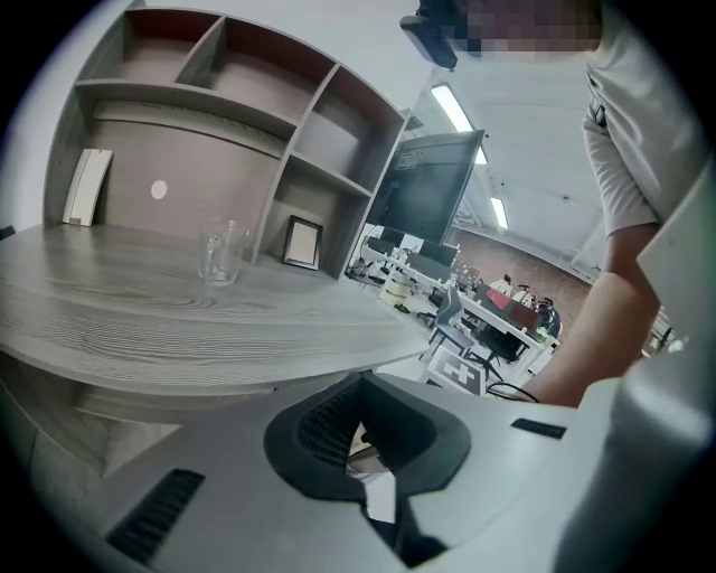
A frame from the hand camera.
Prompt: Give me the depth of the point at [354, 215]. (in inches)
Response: 20.4 in

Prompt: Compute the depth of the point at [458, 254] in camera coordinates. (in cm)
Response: 215.6 cm

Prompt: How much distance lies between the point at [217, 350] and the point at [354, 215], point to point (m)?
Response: 0.500 m

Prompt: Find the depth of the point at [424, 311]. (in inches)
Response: 131.8 in

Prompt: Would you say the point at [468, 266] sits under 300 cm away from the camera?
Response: Yes

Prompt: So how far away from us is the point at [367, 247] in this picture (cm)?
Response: 353.5 cm

